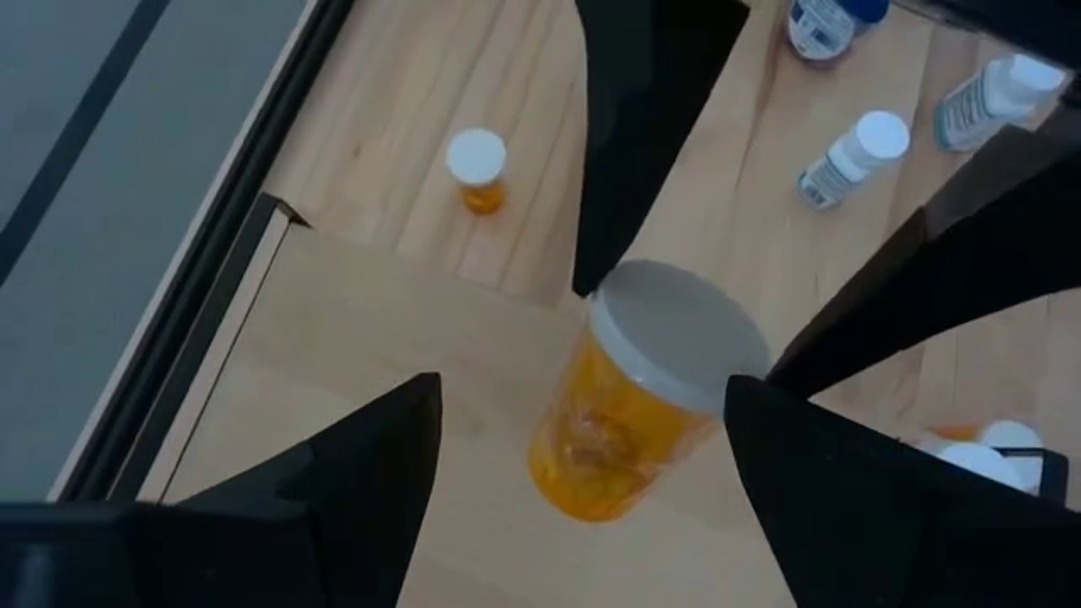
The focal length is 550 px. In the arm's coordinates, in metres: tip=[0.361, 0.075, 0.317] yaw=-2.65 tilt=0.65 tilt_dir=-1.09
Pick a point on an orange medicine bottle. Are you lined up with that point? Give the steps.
Orange medicine bottle: pixel (629, 414)
Going straight down, the gripper lands at: (583, 420)
Error right in the image ~ 0.010 m
Error up in the image ~ 0.000 m
Image right, in the arm's axes = (cos(yaw), sin(yaw)) = (cos(-2.65), sin(-2.65)) = (-0.882, -0.472)
Image up, in the arm's axes = (-sin(yaw), cos(yaw)) = (0.472, -0.882)
Move = error right * image right + error up * image up = 0.010 * (-0.882, -0.472) + 0.000 * (0.472, -0.882) = (-0.009, -0.005) m
Goal = tip + move = (0.361, 0.075) + (-0.009, -0.005) = (0.352, 0.070) m
Length of the move = sqrt((-0.009)**2 + (-0.005)**2) = 0.010 m
Lined up (within 0.02 m)? 0.010 < 0.02, so yes
